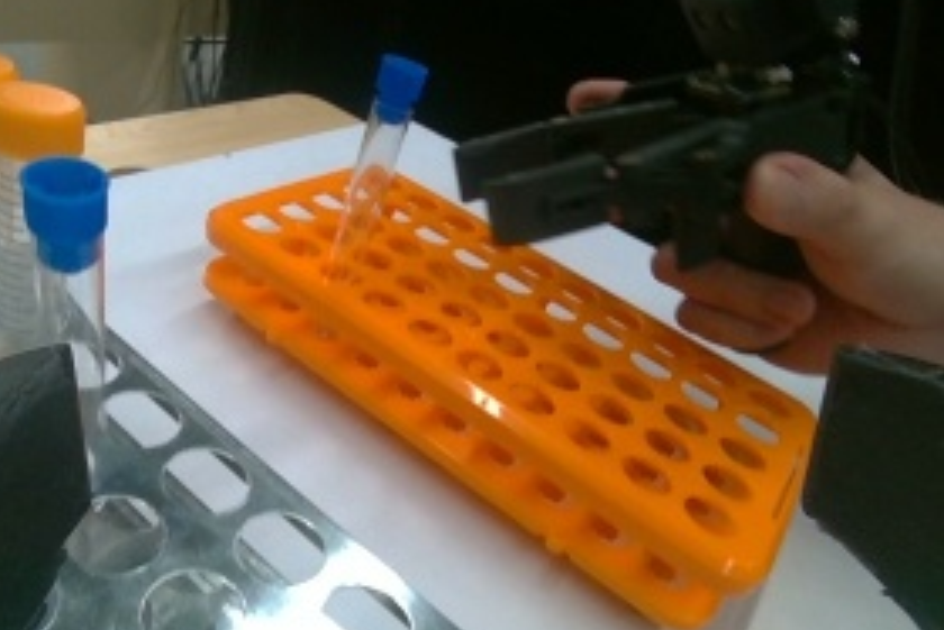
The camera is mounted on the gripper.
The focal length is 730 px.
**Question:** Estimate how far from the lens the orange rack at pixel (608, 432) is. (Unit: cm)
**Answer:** approximately 25.2 centimeters

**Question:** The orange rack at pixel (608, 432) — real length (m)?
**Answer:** approximately 0.239 meters

